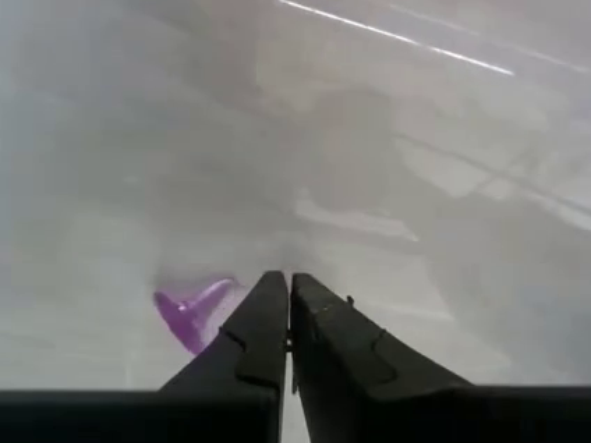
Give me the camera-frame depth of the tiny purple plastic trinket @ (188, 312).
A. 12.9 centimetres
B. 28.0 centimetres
A
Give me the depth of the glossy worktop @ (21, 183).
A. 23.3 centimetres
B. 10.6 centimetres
B
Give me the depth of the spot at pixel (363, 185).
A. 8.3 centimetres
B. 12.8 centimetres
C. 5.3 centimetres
B
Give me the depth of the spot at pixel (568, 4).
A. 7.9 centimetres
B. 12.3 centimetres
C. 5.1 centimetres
B
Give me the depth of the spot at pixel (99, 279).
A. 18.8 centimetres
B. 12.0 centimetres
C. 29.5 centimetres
B
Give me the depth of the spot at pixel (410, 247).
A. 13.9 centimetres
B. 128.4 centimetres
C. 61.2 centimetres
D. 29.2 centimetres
A
